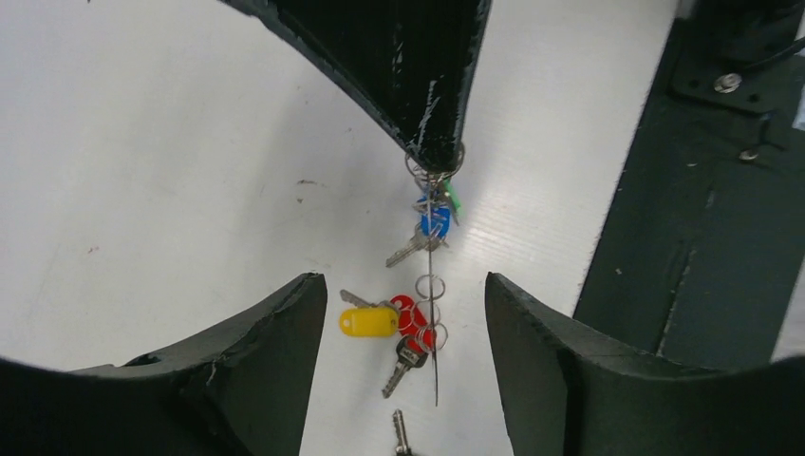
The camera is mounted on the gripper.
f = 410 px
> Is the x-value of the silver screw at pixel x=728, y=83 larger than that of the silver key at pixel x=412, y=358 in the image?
yes
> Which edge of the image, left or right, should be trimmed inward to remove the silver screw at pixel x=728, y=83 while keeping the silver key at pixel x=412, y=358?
right
